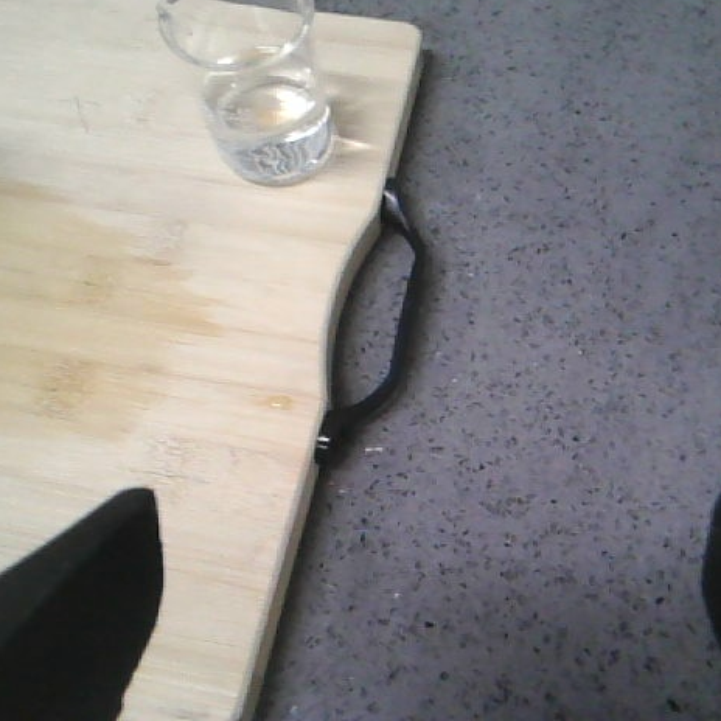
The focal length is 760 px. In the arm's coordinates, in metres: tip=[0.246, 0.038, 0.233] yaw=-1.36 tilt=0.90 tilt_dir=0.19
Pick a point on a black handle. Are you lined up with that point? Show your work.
Black handle: at (345, 418)
Going straight down, the gripper lands at: (447, 656)
Offset right in the picture ≈ -0.030 m
Offset up in the picture ≈ 0.069 m
Picture right, in the arm's axes = (cos(yaw), sin(yaw)) = (cos(-1.36), sin(-1.36)) = (0.209, -0.978)
Picture up, in the arm's axes = (-sin(yaw), cos(yaw)) = (0.978, 0.209)
Move = offset right × picture right + offset up × picture up = -0.030 × (0.209, -0.978) + 0.069 × (0.978, 0.209) = (0.061, 0.044) m
Target = tip + move = (0.246, 0.038) + (0.061, 0.044) = (0.307, 0.082) m
Distance to move = √(0.061² + 0.044²) = 0.075 m
Lined up (within 0.02 m)? 0.075 ≥ 0.02, so no
